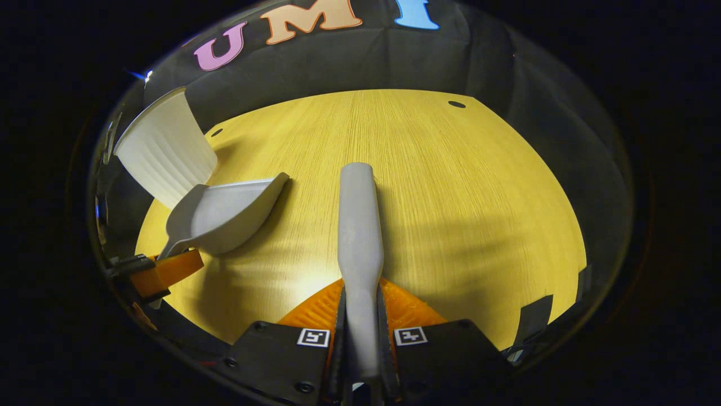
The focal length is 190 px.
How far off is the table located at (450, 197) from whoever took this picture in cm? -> approximately 20.1 cm
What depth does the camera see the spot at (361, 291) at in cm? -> approximately 10.7 cm
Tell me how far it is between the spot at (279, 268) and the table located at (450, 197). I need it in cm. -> approximately 21.4 cm
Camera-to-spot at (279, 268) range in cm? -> approximately 17.6 cm
